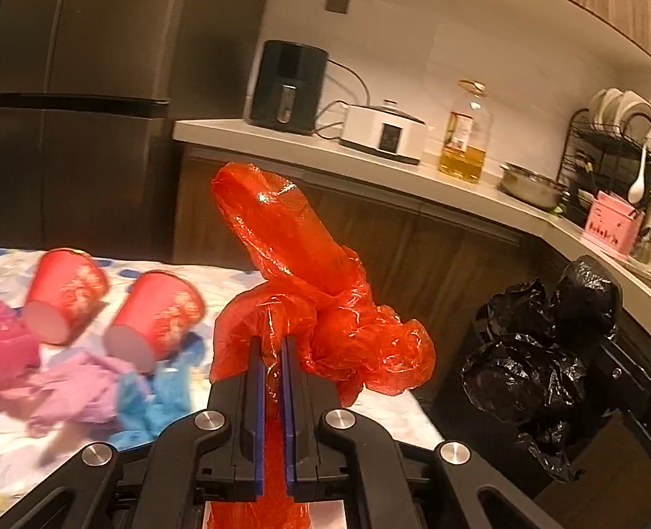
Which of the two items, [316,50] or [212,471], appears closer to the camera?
[212,471]

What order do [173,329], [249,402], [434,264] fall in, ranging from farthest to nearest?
[434,264], [173,329], [249,402]

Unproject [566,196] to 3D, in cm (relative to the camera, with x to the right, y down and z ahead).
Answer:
(93.8, -25.1, 117.4)

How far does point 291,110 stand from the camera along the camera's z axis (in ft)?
3.504

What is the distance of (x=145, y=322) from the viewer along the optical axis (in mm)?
264

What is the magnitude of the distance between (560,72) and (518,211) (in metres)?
0.890

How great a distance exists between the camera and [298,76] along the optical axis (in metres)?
1.066

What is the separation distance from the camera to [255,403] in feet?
0.270

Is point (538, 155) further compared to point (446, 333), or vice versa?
point (538, 155)

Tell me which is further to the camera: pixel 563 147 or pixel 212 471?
pixel 563 147

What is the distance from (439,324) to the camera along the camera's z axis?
0.981 meters

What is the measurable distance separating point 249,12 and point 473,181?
95.7 cm

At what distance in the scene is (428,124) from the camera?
1295 millimetres

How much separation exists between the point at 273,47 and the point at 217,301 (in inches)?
37.39

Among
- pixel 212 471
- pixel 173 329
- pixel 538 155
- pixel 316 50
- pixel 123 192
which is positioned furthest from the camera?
pixel 538 155

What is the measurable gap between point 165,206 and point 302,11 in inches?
36.75

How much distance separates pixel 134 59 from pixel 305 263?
81.0 cm

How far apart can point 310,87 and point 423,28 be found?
54.7 cm

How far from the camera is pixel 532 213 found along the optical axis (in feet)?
2.804

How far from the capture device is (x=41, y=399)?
7.09 inches

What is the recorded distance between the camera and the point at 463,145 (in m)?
1.103

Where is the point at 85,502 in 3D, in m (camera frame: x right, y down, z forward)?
(-0.039, 0.042, 0.043)

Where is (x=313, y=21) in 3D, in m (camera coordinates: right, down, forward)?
(-0.014, -0.926, 1.184)
